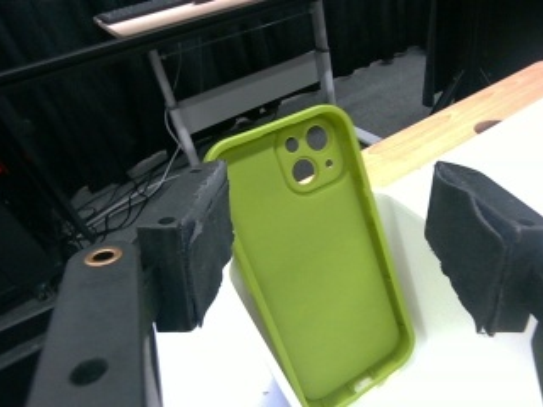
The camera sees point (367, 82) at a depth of 2.29 metres.
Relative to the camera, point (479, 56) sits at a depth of 1.37 metres.
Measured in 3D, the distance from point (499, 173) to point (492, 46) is 1.34 metres.
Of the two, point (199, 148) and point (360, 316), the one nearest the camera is point (360, 316).
